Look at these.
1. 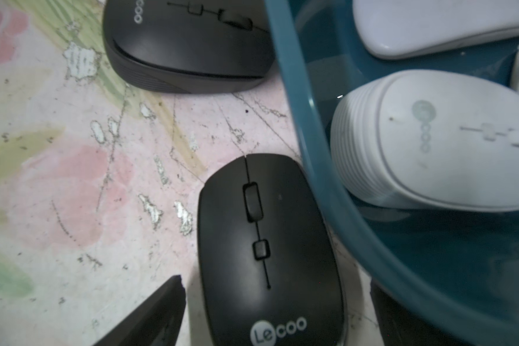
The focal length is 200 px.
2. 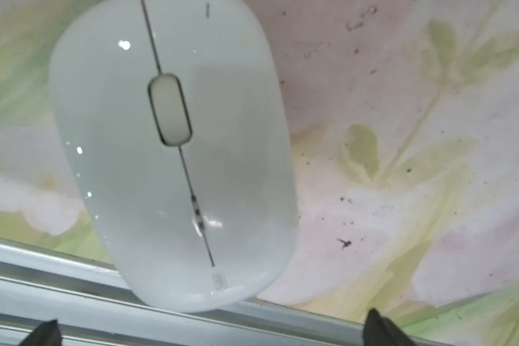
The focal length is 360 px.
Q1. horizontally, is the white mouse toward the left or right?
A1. left

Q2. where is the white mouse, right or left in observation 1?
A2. right

